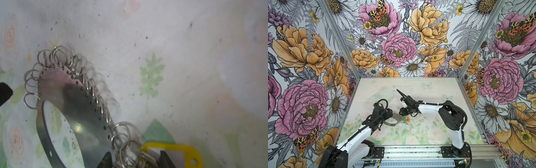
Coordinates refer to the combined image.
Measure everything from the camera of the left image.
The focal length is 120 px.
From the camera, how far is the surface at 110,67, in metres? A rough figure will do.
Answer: Looks like 0.12 metres.
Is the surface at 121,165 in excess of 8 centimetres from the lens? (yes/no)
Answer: yes
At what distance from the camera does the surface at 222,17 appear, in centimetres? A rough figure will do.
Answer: Roughly 8 centimetres.
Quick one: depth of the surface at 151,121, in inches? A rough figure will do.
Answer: Estimated at 4 inches.
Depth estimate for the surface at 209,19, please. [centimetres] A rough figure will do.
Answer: Roughly 9 centimetres from the viewpoint.
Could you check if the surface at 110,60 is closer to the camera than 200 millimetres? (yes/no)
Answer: yes
